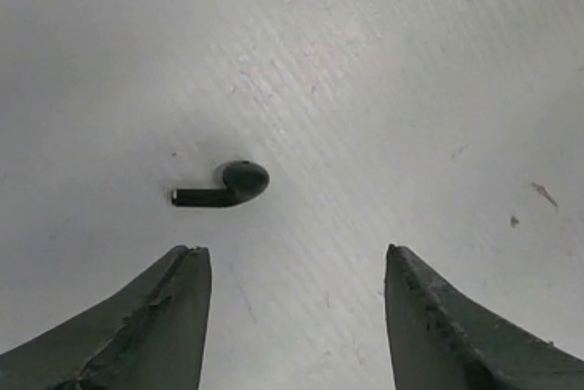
Operator question: is the tiny black earbud to the gripper's left in this view?
Answer:
yes
fingertips to the tiny black earbud, forward component along the gripper's axis only?
Answer:
Estimated 5.2 centimeters.
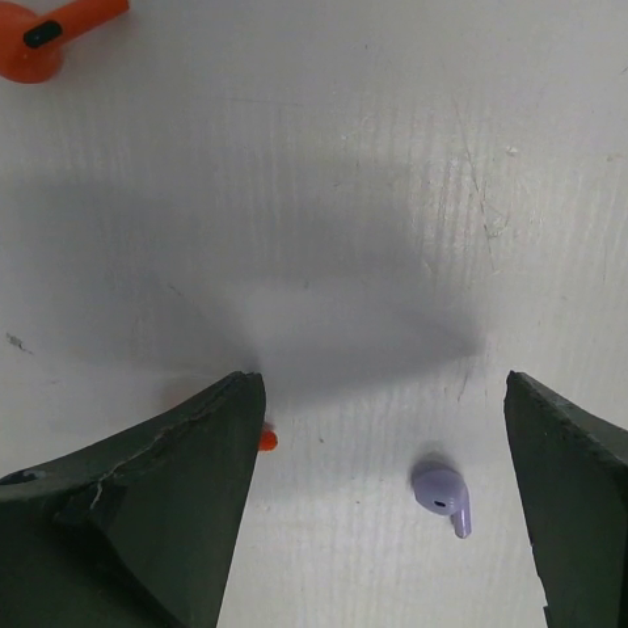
Operator question: is the small red earbud near (20,42) to the gripper's left in this view?
Answer:
yes
fingertips to the small red earbud near (20,42), forward component along the gripper's axis only?
Answer:
Estimated 2.9 centimeters.
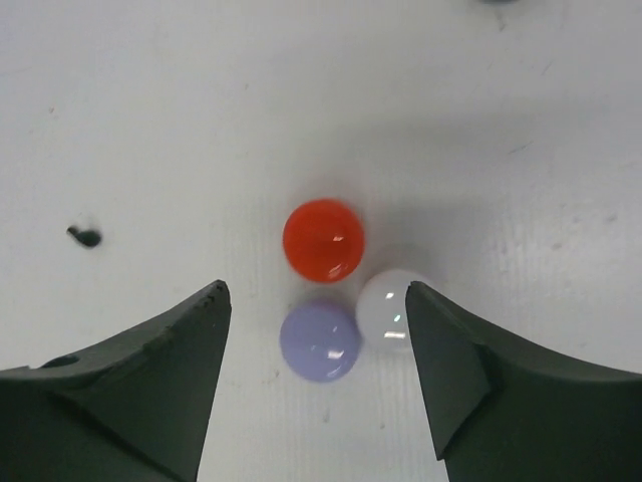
fingertips to the glossy red puck, forward component along the gripper's axis only?
Answer:
Estimated 6.1 centimeters.
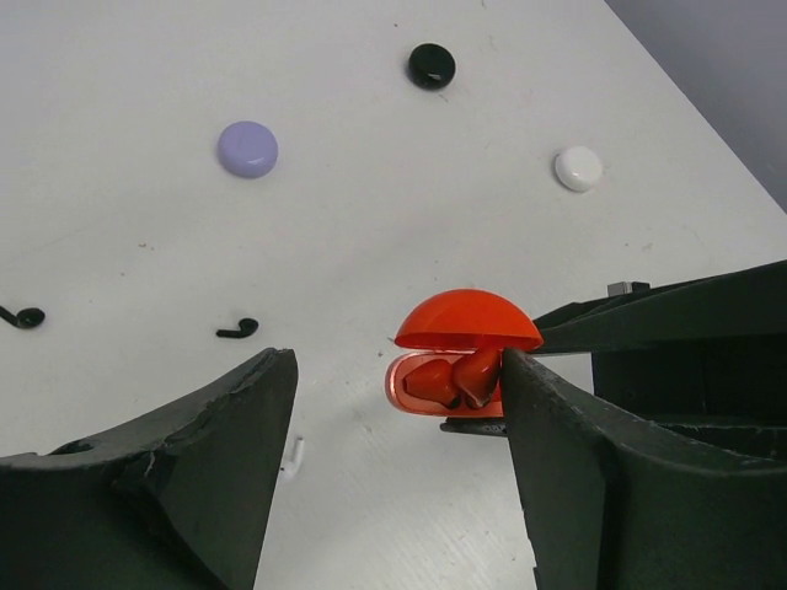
fingertips to the red charging case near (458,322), forward component along the gripper's axis only?
Answer:
Estimated 0.7 centimeters.
